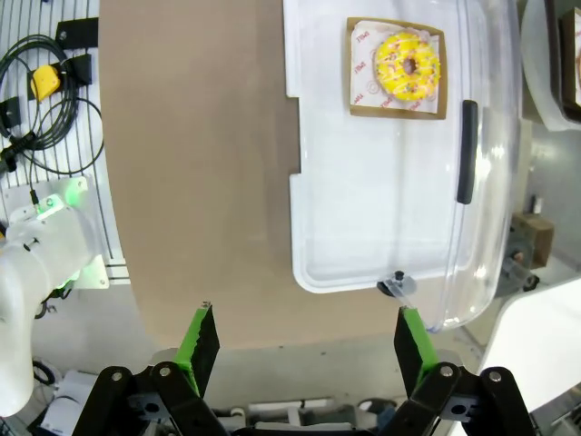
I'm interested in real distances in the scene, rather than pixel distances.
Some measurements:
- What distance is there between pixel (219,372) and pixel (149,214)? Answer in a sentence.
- The segment joining pixel (219,372) and pixel (149,214) has a length of 1.441m.
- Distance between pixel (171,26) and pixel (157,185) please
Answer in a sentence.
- Pixel (171,26) and pixel (157,185) sit about 0.221m from each other.
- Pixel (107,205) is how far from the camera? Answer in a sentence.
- The range from the camera to pixel (107,205) is 0.579m.
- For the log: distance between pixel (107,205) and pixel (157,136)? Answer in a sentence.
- The estimated distance from pixel (157,136) to pixel (107,205) is 0.259m.
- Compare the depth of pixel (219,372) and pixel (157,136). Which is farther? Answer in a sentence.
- Of pixel (219,372) and pixel (157,136), the one with the larger depth is pixel (219,372).
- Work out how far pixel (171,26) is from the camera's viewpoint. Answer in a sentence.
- The camera depth at pixel (171,26) is 0.360m.
